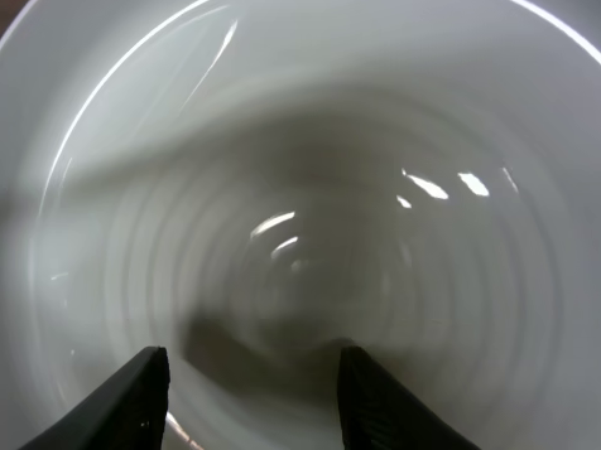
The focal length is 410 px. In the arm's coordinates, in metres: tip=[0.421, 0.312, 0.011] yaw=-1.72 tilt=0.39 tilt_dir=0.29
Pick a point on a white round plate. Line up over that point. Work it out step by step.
White round plate: pixel (265, 177)
Going straight down, the gripper lands at: (254, 350)
Offset right in the picture: about 0.002 m
Offset up in the picture: about 0.045 m
Picture right, in the arm's axes = (cos(yaw), sin(yaw)) = (cos(-1.72), sin(-1.72)) = (-0.149, -0.989)
Picture up, in the arm's axes = (-sin(yaw), cos(yaw)) = (0.989, -0.149)
Move = offset right * picture right + offset up * picture up = 0.002 * (-0.149, -0.989) + 0.045 * (0.989, -0.149) = (0.044, -0.009) m
Goal = tip + move = (0.421, 0.312) + (0.044, -0.009) = (0.465, 0.303) m
Length of the move = sqrt(0.044^2 + (-0.009)^2) = 0.045 m
Lined up before moving (within 0.02 m)? 0.045 >= 0.02, so no
